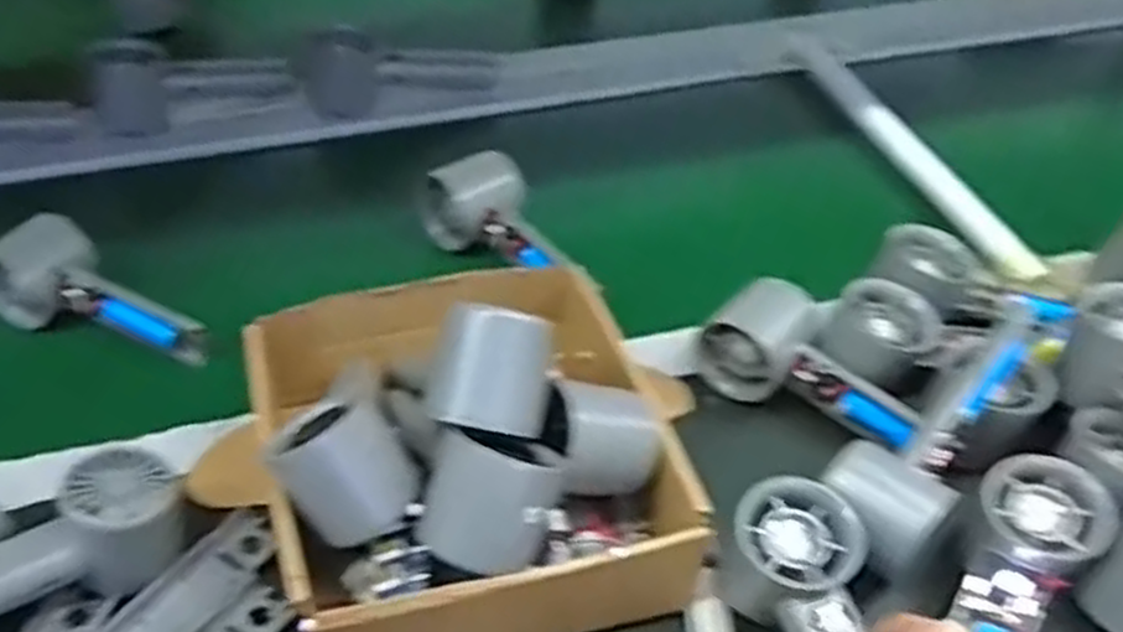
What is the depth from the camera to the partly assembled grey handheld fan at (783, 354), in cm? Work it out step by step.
Edges: (695, 351), (918, 418)
True size parallel to the image plane ≈ 13.9 cm
Apparent size = sqrt((918 - 695)^2 + (418 - 351)^2) = 233 px
Focal length ≈ 960 px
Distance from the camera = focal length * true size / apparent size = 960 * 13.9 / 233 = 57.3 cm
